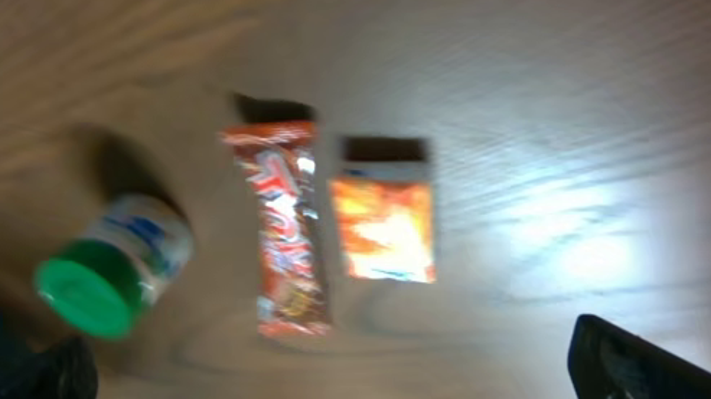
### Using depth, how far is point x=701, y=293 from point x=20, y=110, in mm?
461

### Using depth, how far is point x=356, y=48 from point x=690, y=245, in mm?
208

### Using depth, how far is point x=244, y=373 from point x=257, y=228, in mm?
173

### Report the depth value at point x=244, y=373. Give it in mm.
427

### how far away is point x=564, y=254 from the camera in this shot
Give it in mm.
285

